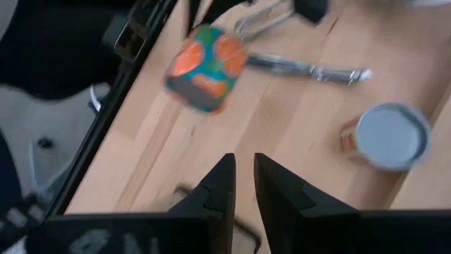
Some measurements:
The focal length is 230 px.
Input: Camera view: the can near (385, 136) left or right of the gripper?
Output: right
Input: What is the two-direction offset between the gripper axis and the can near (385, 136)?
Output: 15.0cm to the right, then 3.2cm down
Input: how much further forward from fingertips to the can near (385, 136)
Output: 11.3cm
